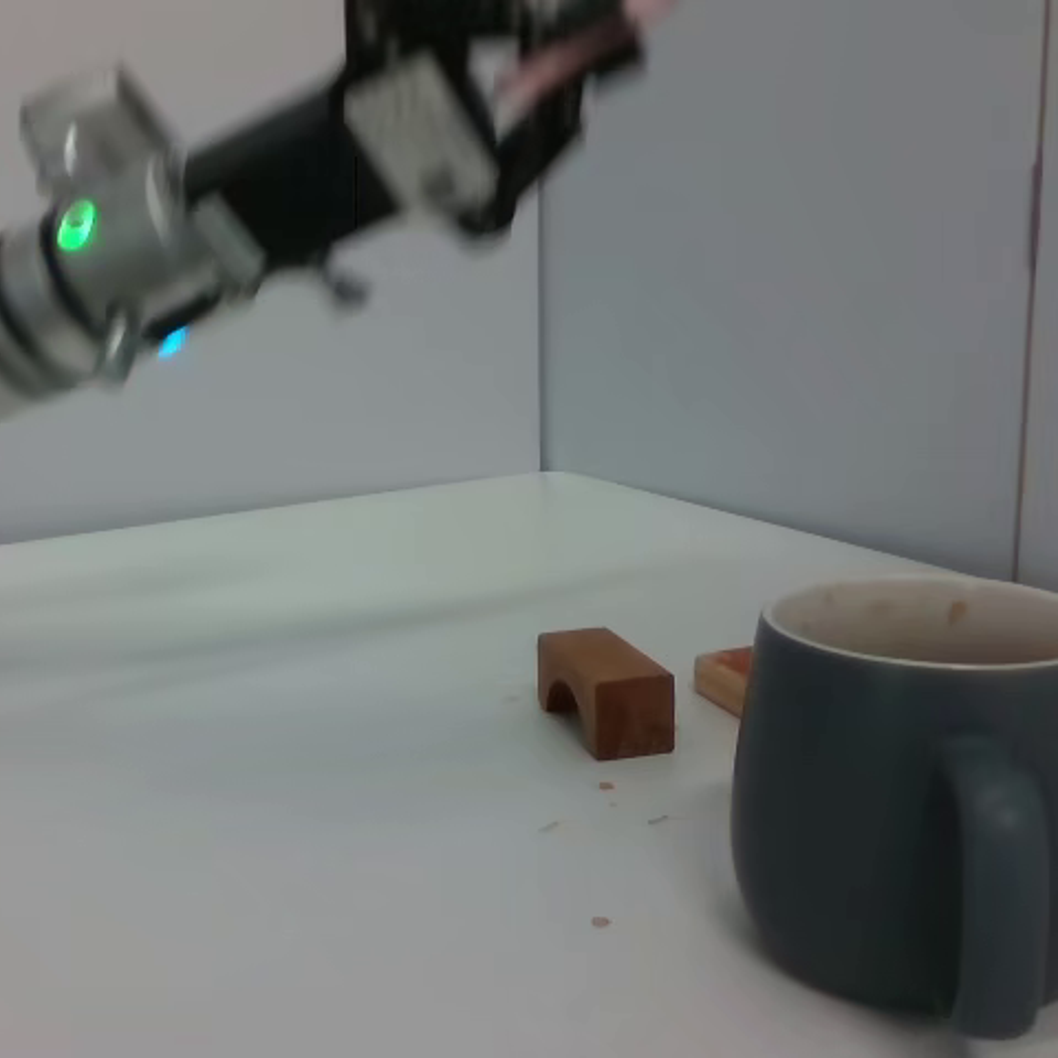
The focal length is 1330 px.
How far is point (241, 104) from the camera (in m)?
0.86
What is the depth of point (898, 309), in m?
0.71
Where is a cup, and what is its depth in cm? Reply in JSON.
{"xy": [893, 814], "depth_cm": 30.3}
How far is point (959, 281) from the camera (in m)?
0.67
